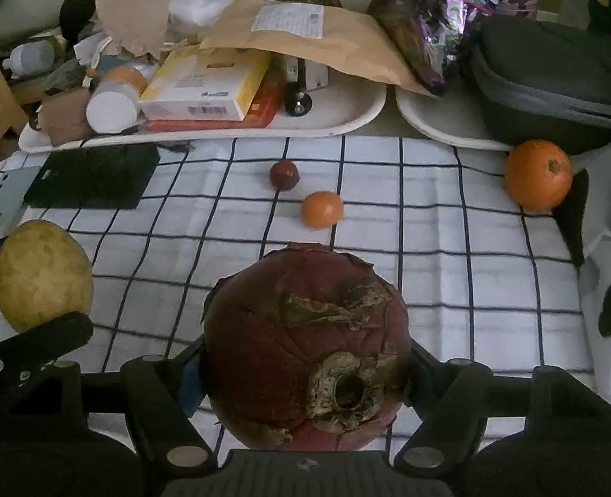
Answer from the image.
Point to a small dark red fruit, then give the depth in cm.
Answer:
(x=283, y=173), 28.7 centimetres
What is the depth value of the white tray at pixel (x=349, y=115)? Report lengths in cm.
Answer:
From the viewpoint of this photo, the white tray at pixel (x=349, y=115) is 32.5 centimetres away.
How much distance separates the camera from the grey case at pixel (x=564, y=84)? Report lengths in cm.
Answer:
Along the camera's viewing axis, the grey case at pixel (x=564, y=84) is 22.2 centimetres out.
